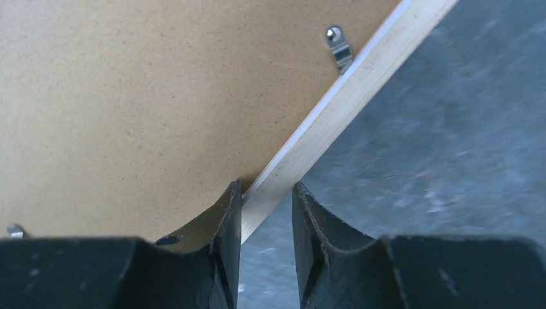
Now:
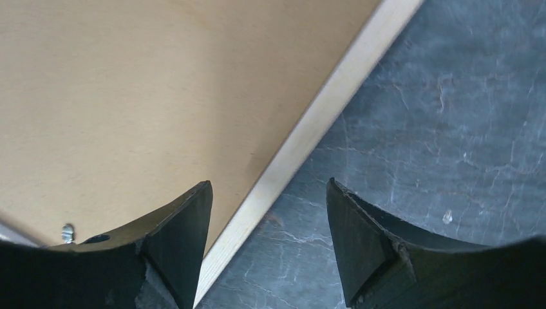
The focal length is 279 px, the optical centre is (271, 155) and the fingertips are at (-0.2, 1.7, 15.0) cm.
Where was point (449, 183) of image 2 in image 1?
[250, 265]
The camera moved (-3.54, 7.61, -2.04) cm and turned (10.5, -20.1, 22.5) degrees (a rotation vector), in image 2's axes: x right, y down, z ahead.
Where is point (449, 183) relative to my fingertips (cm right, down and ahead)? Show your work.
Same point in image 1: (250, 265)
Lens distortion: small
Corrected for the turn = (250, 265) rotated by (-10.5, 20.1, -22.5) degrees = (414, 317)
Disparity in y = 317 - 183 = 134 px
Pixels from centre = 317 - 155 = 162 px
Depth = (focal length * move down - pixels from centre * move ahead) / disparity = (279 * 7.61 - 162 * (-2.04)) / 134 = (2123.19 - (-330.48)) / 134 = 2453.67 / 134 = 18.3 cm
Right of the camera = (x - centre x) * depth / focal length = (449 - 271) * 18.3 / 279 = 11.7 cm
Down from the camera = (y - centre y) * depth / focal length = (183 - 155) * 18.3 / 279 = 1.8 cm
Offset = (right, down, depth) - fingertips = (11.7, 1.8, 18.3) - (-0.2, 1.7, 15.0) = (11.9, 0.1, 3.3) cm
Would closing now pinch that exact spot? no
